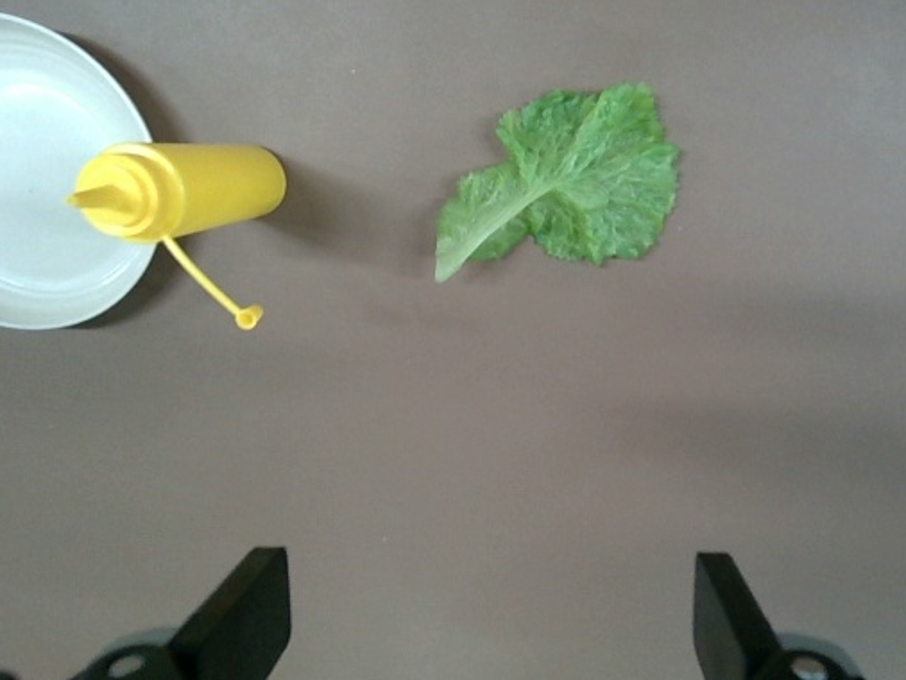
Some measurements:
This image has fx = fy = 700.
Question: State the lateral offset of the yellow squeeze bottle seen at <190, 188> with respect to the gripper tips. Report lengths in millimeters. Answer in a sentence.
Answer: Relative to the jaws, the side-to-side position of the yellow squeeze bottle seen at <190, 188> is 159 mm to the left.

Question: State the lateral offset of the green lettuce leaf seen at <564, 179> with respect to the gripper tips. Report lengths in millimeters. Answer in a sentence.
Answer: Relative to the jaws, the side-to-side position of the green lettuce leaf seen at <564, 179> is 27 mm to the right.

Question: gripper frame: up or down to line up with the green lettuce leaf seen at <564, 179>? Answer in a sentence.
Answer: For pointing at the green lettuce leaf seen at <564, 179>, the required vertical shift in gripper coordinates is up.

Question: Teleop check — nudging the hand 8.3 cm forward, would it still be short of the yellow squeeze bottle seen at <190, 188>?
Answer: yes

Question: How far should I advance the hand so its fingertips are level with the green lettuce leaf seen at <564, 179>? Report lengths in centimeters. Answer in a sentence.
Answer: Only counting the approach direction, the green lettuce leaf seen at <564, 179> is forward of the fingertip plane by 28.6 cm.

